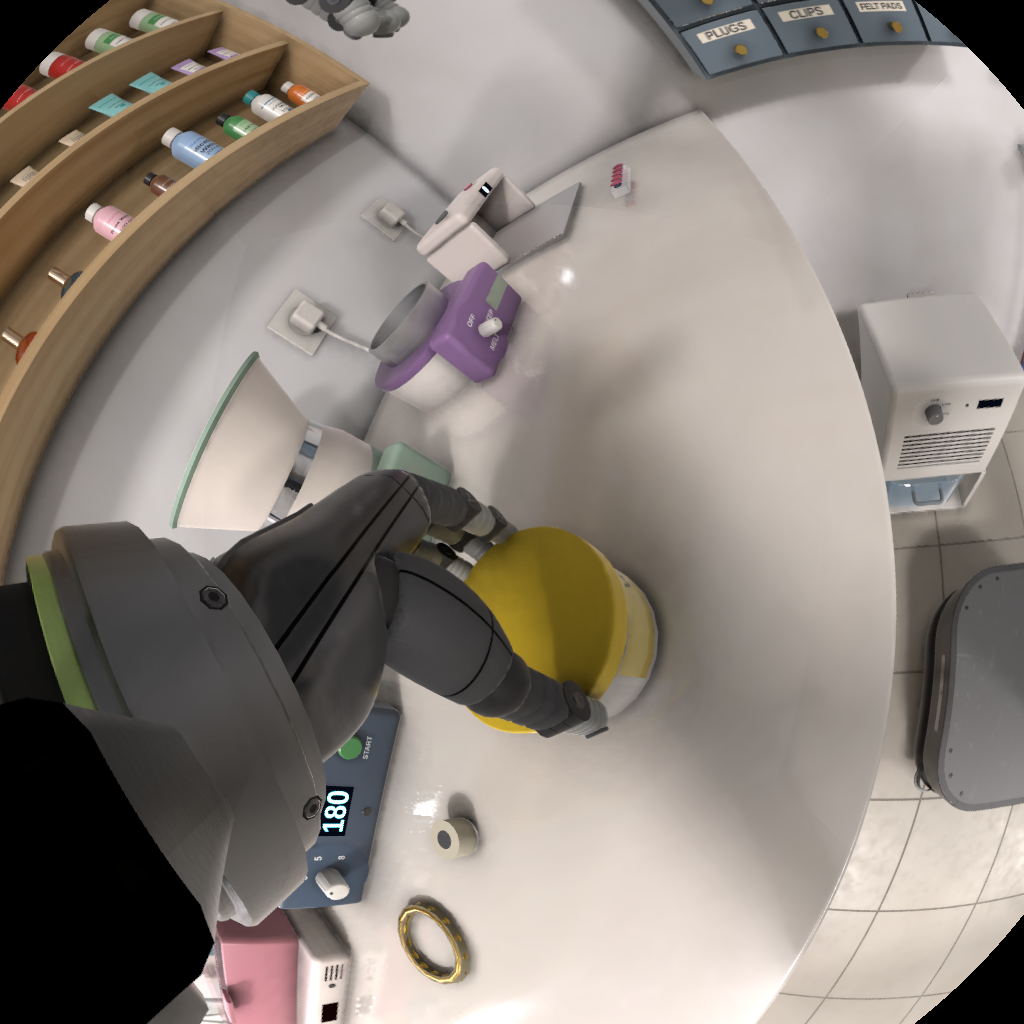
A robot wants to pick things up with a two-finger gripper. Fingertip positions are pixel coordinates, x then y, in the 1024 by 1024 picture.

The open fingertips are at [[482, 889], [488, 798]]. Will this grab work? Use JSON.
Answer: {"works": false, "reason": "slips"}

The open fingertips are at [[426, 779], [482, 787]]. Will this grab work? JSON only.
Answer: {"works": false, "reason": "misses"}

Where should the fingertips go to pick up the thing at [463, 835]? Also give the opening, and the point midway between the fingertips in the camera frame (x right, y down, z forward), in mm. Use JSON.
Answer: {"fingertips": [[451, 801], [471, 871]], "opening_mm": 46, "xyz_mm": [-29, 186, 170]}

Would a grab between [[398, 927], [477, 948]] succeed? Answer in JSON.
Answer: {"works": true}

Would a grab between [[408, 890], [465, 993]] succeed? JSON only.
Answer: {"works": true}

